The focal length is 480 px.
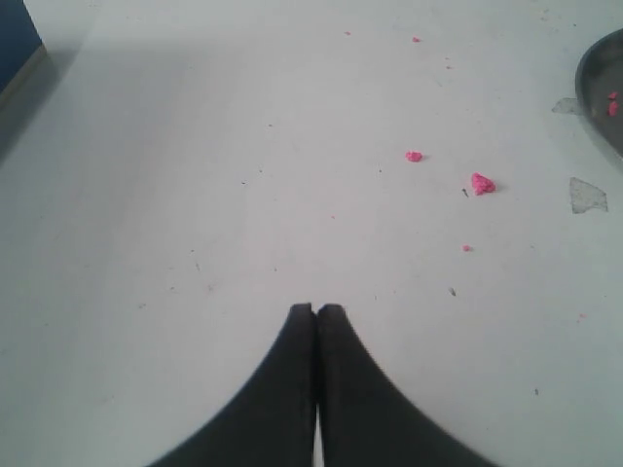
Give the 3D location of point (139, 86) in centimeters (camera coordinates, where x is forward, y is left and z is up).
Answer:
(38.8, 13.7, 10.1)

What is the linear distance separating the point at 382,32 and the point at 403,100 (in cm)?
10.3

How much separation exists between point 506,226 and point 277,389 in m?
0.237

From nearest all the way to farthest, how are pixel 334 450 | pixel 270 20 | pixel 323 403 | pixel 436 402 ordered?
1. pixel 334 450
2. pixel 323 403
3. pixel 436 402
4. pixel 270 20

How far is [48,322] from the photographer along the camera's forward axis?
0.247 meters

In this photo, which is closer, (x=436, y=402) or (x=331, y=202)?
(x=436, y=402)

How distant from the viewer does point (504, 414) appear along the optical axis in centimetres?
21.2

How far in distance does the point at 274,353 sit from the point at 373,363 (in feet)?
0.060

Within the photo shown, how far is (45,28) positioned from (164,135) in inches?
8.61

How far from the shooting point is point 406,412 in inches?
2.86

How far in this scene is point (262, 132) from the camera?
0.344m

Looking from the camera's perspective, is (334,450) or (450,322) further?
(450,322)

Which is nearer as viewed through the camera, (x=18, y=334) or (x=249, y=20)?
(x=18, y=334)

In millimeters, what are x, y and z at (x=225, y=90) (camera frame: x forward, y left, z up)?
(381, 67, 96)

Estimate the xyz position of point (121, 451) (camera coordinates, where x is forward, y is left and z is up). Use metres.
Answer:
(0.206, 0.080, -0.102)

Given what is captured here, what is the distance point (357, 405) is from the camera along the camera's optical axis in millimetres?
74

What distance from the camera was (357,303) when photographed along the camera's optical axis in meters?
0.250

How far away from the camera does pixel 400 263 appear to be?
26.6cm

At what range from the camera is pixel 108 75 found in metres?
0.399

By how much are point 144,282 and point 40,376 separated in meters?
0.063

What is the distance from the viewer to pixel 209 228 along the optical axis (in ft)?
0.937

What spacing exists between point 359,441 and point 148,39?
0.446 m

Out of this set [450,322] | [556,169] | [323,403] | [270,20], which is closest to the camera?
[323,403]
